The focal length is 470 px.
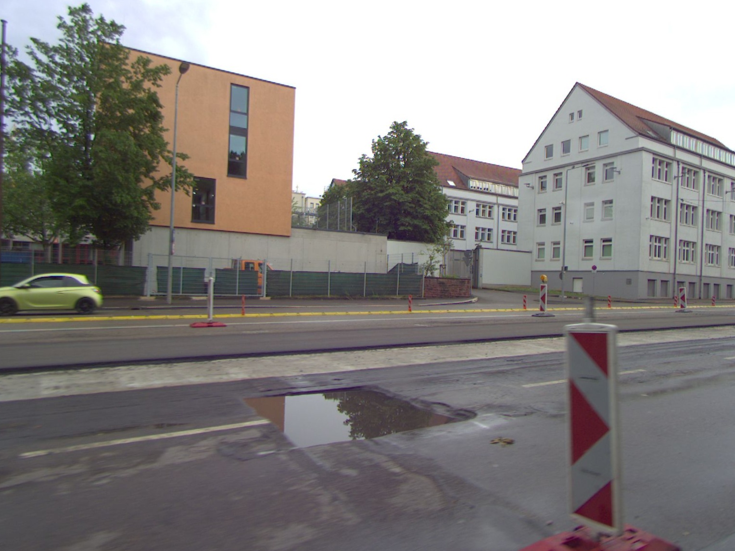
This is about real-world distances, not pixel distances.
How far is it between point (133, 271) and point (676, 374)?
23233mm

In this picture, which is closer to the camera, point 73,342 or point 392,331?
point 73,342

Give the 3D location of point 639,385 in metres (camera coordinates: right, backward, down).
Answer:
(4.01, -7.04, 1.56)

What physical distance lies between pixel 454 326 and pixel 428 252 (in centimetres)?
3653

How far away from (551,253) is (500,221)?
85.7 feet

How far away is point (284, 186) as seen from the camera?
109 feet

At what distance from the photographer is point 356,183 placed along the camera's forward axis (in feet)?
169

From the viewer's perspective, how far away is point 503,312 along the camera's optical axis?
747 inches

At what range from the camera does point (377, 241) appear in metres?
37.1

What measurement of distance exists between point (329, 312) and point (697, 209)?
52092 millimetres

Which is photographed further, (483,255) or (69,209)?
(483,255)

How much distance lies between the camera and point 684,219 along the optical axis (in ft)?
169

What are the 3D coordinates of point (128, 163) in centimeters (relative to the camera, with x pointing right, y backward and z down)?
(-1111, -2187, -500)

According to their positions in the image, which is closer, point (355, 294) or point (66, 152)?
point (66, 152)

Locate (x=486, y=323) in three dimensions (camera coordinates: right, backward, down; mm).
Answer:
(3475, -13871, 1359)

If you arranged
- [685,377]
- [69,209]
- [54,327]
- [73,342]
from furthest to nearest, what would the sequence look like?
[69,209]
[54,327]
[73,342]
[685,377]

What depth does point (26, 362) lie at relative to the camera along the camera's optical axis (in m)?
7.25

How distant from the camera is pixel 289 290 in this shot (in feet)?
91.9

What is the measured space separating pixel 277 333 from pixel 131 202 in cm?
1542

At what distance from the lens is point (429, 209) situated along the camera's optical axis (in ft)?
155

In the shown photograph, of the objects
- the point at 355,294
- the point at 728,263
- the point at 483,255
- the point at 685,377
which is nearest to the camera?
the point at 685,377

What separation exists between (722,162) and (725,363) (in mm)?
60882

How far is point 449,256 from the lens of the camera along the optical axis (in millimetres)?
51256
